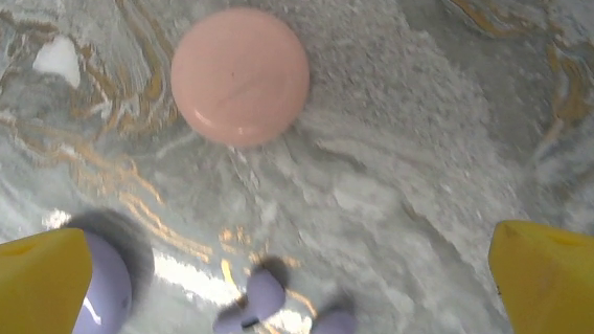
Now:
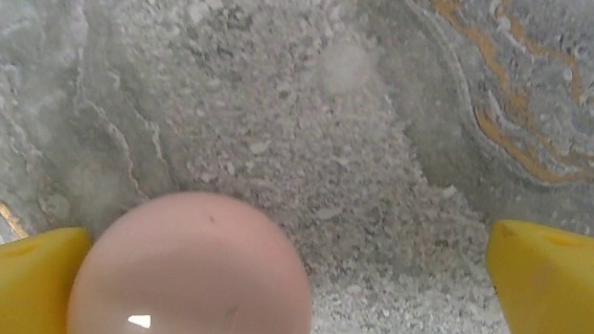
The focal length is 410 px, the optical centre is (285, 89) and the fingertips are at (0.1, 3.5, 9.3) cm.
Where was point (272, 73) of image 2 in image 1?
out of view
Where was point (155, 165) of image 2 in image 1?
[241, 4]
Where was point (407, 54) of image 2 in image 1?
out of view
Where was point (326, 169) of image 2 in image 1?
[344, 13]
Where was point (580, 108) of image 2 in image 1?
out of view
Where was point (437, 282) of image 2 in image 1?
[413, 96]
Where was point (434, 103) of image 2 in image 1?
out of view
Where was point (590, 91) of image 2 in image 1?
out of view
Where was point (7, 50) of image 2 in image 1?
out of view
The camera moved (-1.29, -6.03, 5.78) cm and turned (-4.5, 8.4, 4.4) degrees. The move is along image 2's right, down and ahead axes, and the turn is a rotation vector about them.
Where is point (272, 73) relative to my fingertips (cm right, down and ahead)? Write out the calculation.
In image 1: out of view, so can't triangulate
Estimated depth ≈ 9.3 cm
Right of the camera = (x − centre x) × depth ÷ focal length = (272 − 285) × 9.3 ÷ 410 = -0.3 cm
Down from the camera = (y − centre y) × depth ÷ focal length = (73 − 89) × 9.3 ÷ 410 = -0.4 cm
From the fingertips = (right, down, depth) − fingertips = (-0.3, -0.4, 9.3) − (0.1, 3.5, 9.3) = (-0.4, -3.9, 0.0) cm
Between the fingers? no
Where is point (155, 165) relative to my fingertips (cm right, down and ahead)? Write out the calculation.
In image 1: (241, 4)
Lens distortion: small
Without the rotation = (241, 4) rotated by (4.5, -8.4, -4.4) degrees = (169, -27)
Disparity in y = -27 − 165 = -192 px
Pixels from centre = -27 − 89 = -116 px
Depth = (focal length × move down − pixels from centre × move ahead) ÷ disparity = (410 × (-6.03) − (-116) × 5.78) ÷ (-192) = (-2472.3 − (-670.48)) ÷ (-192) = -1801.82 ÷ (-192) = 9.4 cm
Right of the camera = (x − centre x) × depth ÷ focal length = (155 − 285) × 9.4 ÷ 410 = -3.0 cm
Down from the camera = (y − centre y) × depth ÷ focal length = (165 − 89) × 9.4 ÷ 410 = 1.7 cm
From the fingertips = (right, down, depth) − fingertips = (-3.0, 1.7, 9.4) − (0.1, 3.5, 9.3) = (-3.1, -1.8, 0.1) cm
Between the fingers? maybe
